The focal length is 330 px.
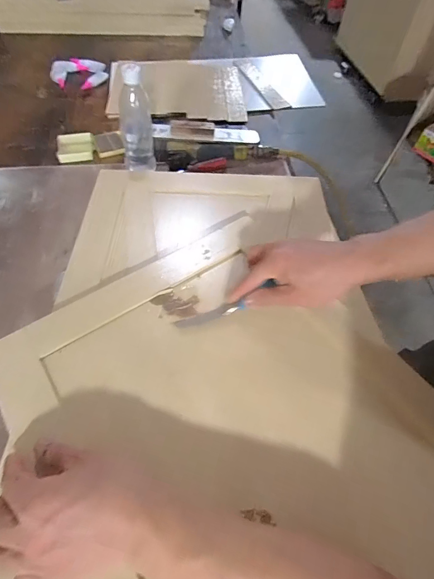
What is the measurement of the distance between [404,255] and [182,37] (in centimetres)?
114.5

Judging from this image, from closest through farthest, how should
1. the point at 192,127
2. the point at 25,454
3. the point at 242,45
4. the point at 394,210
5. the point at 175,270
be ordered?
1. the point at 25,454
2. the point at 175,270
3. the point at 192,127
4. the point at 242,45
5. the point at 394,210

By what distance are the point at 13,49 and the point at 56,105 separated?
1.097 ft

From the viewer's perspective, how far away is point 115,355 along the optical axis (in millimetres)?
377

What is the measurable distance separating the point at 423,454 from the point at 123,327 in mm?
344

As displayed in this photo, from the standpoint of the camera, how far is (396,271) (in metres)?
0.31

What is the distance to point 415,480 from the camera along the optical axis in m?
0.31

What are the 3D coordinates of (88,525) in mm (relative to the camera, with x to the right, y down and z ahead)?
(-95, 174, 242)

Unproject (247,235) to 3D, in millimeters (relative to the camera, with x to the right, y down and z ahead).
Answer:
(45, -81, 491)

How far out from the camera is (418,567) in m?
0.28

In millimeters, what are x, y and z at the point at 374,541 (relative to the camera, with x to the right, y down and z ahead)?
(139, 222, 289)

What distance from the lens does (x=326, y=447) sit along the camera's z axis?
32.8 centimetres

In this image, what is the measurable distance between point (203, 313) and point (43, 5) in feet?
3.87

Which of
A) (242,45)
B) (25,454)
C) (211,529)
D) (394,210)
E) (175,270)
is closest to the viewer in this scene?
(211,529)

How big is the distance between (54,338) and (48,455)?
0.14m

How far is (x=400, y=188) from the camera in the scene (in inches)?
75.76

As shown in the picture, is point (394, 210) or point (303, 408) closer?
point (303, 408)

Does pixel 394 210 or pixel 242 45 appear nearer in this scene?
pixel 242 45

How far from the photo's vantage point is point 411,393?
35.4 cm

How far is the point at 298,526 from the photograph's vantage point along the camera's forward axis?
11.44 inches

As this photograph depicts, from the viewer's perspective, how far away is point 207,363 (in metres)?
0.38

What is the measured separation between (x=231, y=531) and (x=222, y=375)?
0.15 metres

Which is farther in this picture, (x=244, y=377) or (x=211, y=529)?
(x=244, y=377)
